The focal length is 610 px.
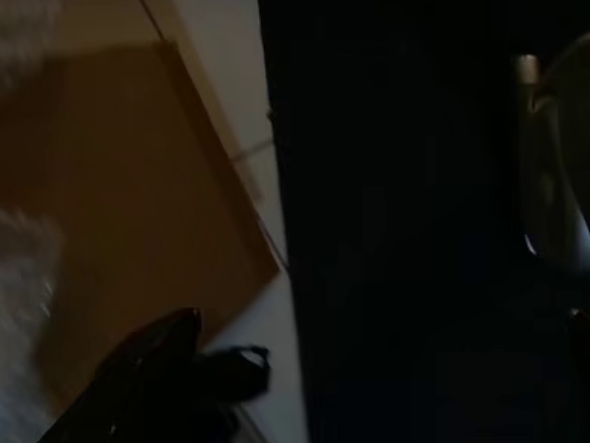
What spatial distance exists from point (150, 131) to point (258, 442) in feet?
1.454

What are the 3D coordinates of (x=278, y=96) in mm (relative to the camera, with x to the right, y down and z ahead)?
(-16, -131, 652)

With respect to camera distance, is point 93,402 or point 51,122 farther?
point 51,122

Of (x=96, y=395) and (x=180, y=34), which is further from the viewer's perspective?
(x=180, y=34)

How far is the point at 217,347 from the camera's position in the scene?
57.4cm

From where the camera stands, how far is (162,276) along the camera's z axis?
0.503 metres

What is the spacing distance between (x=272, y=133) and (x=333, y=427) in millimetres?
388

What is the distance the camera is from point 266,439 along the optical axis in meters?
0.789

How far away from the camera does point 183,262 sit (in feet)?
1.725

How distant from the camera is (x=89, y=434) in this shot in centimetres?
7.5

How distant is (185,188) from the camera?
0.549 meters

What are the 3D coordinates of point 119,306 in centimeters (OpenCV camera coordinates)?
(-12.9, 6.4, 45.8)

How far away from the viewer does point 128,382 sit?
0.083m

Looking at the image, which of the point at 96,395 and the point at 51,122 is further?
the point at 51,122

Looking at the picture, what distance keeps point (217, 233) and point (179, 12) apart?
245 millimetres

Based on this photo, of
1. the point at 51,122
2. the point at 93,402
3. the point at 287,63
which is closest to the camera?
the point at 93,402

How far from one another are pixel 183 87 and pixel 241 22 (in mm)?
114

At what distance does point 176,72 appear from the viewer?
0.573 m

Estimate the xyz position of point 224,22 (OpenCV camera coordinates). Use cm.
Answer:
(-7.0, -20.4, 64.4)

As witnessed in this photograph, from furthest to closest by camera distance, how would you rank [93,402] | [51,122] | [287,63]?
[287,63], [51,122], [93,402]

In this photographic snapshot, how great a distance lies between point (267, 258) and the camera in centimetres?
61.3

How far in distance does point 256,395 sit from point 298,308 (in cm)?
16.9

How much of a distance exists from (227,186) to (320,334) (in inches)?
9.62
